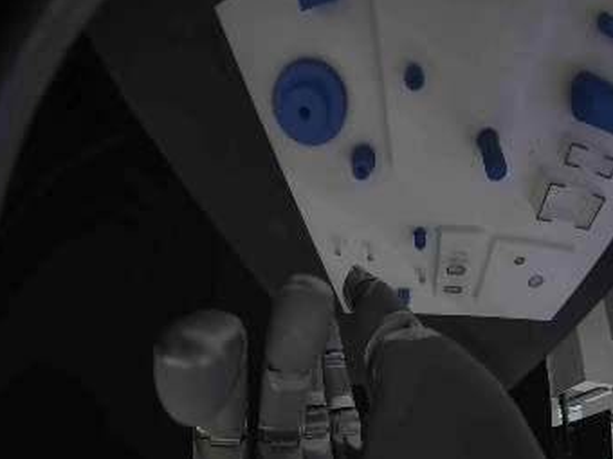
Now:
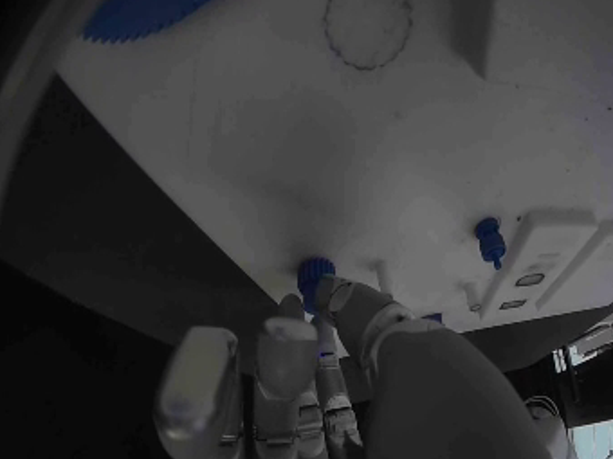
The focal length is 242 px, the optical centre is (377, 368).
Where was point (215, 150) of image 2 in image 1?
[310, 180]
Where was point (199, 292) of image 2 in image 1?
[280, 237]
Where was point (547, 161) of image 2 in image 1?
[438, 200]
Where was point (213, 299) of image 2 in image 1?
[286, 244]
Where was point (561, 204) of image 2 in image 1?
[457, 222]
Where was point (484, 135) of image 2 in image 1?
[404, 190]
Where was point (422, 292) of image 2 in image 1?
[393, 269]
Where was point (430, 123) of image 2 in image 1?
[382, 186]
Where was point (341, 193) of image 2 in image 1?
[352, 207]
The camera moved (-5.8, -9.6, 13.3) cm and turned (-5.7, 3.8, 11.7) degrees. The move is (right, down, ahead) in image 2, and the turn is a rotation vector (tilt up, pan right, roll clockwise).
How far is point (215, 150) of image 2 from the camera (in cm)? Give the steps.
In image 1: (310, 180)
Lens distortion: too large to triangulate
Estimated depth ≈ 5.8 cm
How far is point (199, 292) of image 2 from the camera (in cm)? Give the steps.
In image 1: (280, 237)
Lens distortion: too large to triangulate
Estimated depth ≈ 12.9 cm
